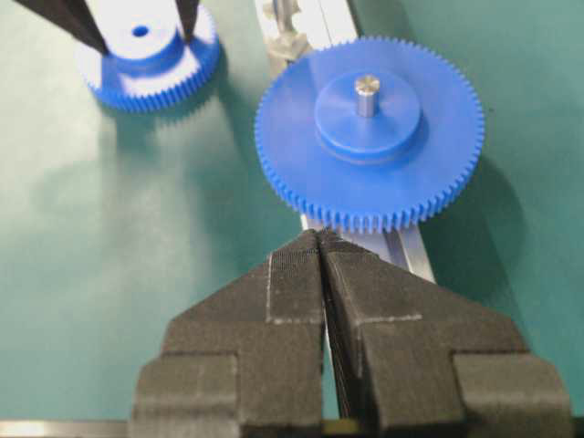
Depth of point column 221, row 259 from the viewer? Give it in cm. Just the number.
34.6
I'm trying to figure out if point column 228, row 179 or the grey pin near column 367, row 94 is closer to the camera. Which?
grey pin near column 367, row 94
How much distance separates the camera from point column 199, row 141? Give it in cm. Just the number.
38.8
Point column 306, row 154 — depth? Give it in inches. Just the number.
12.4
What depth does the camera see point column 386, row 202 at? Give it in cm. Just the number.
29.8
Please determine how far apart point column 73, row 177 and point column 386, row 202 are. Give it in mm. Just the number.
210
